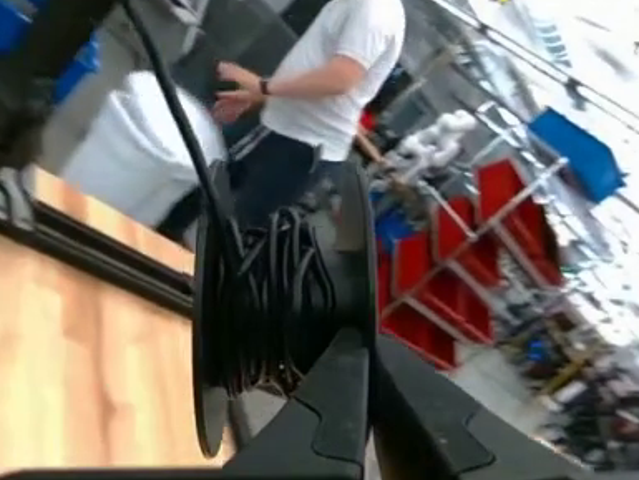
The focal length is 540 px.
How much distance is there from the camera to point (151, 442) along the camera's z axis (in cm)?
55.1

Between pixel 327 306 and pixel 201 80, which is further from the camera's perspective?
pixel 201 80

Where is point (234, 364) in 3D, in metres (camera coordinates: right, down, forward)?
(-0.019, 0.028, 0.120)

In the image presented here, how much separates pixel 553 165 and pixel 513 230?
16.57 inches

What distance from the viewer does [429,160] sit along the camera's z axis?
353.6 centimetres

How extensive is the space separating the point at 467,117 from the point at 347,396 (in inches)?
142.47

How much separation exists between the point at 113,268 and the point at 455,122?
3.100m

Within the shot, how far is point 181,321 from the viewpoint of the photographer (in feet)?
2.491

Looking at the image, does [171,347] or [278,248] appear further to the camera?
[171,347]

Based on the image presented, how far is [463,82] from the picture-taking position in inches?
210.56

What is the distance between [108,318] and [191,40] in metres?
2.713

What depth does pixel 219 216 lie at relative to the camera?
0.124 meters

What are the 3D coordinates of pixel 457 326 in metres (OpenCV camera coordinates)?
(0.919, 0.579, 3.567)

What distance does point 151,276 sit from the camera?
761 millimetres

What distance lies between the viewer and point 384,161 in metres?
3.617

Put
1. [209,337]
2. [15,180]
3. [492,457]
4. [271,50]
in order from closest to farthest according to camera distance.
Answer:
1. [492,457]
2. [209,337]
3. [15,180]
4. [271,50]

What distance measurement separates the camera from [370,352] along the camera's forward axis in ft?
0.311

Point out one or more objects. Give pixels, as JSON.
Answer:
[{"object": "cable spool", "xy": [266, 321]}]
